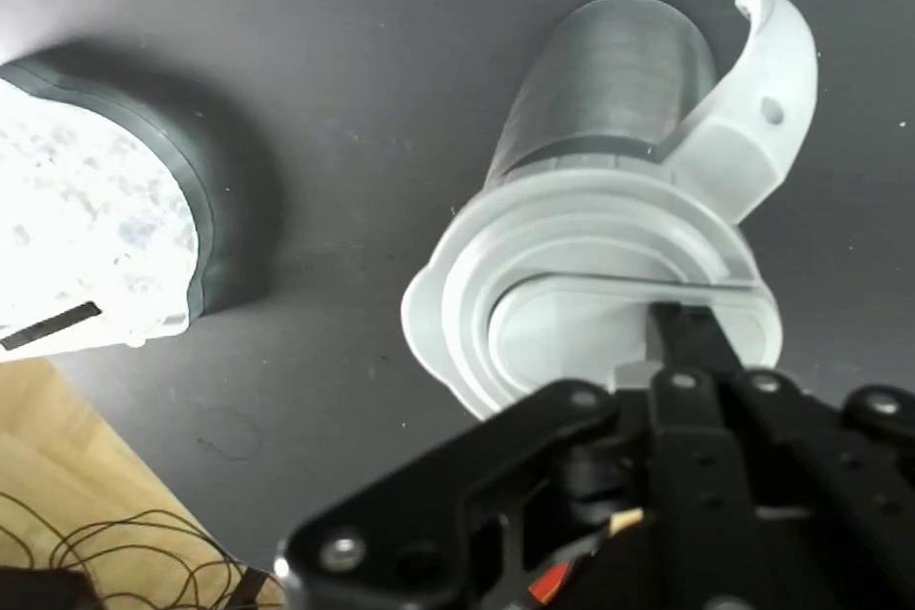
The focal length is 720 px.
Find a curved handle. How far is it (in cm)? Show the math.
Pixel: (727, 152)
Opposite edges: (715, 87), (806, 133)
Apparent size = sqrt((806 - 715)^2 + (133 - 87)^2) = 102 px
Actual size: about 2.6 cm
Depth = focal length * actual size / apparent size = 720 * 2.6 / 102 = 18.4 cm
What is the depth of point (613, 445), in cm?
12.1
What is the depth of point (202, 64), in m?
0.405
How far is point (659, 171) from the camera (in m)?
0.163
